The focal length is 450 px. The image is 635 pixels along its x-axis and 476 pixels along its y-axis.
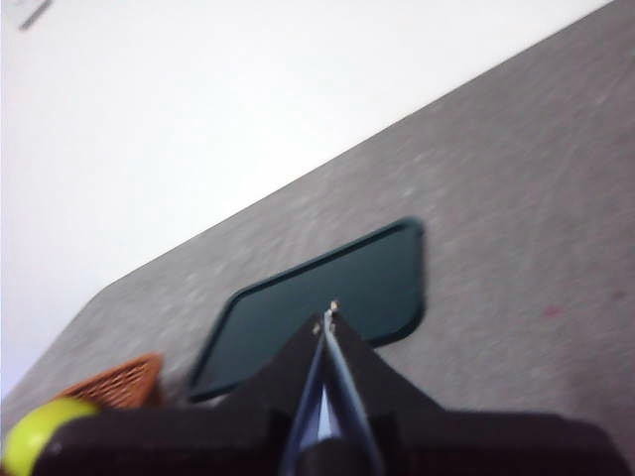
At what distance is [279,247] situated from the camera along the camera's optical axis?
0.622 metres

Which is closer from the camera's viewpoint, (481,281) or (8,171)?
(481,281)

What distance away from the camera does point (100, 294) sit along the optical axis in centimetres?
106.9

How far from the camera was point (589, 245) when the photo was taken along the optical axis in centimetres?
30.1

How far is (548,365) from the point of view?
0.829ft

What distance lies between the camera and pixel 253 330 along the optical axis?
0.466m

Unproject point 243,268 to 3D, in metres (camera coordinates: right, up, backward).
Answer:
(-0.118, -0.045, -0.642)

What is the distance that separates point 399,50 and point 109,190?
2.108 ft

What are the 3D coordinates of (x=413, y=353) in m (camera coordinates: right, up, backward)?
(0.063, -0.084, -0.320)

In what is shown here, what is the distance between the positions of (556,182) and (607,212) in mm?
66

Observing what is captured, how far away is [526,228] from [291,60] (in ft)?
1.716

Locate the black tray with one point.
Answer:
(298, 317)

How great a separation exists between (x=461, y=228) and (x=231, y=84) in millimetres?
533

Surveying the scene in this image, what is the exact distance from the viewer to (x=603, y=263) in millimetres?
284

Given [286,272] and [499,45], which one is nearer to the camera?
[286,272]

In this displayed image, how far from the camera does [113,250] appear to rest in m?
1.024

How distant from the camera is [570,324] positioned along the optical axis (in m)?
0.264

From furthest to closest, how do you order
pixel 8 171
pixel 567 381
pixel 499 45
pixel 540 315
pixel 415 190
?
pixel 8 171 → pixel 499 45 → pixel 415 190 → pixel 540 315 → pixel 567 381
